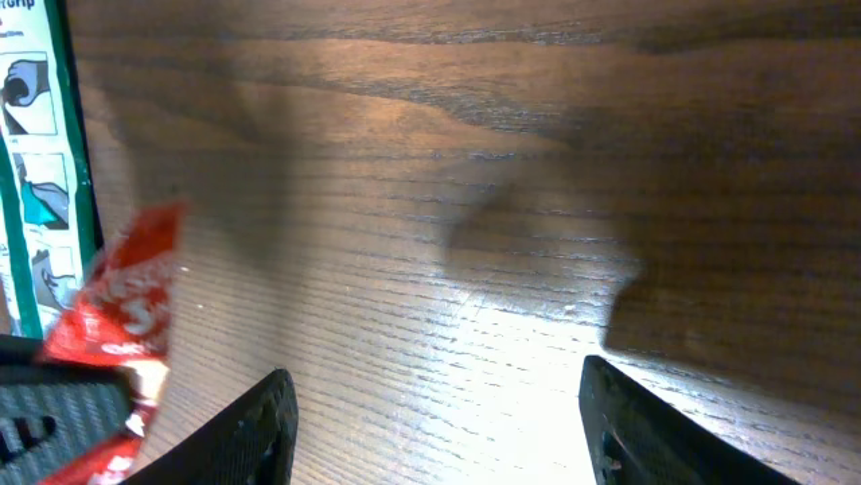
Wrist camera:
(1) Gripper needs to face the packet at (109,334). What's the shift across and up/down? Roughly is fine.
Solution: 77 mm to the left and 6 mm up
(2) Would the gripper still be short of the package at (49,236) after advancing 60 mm in the direction it points?
Solution: yep
(3) Sideways move to line up with the package at (49,236), please. Roughly is fine.
Solution: 197 mm to the left
(4) How deep is the packet at (109,334) relative to the fingertips, in the gripper's pointing direction? Roughly is fine.
Solution: roughly 14 mm
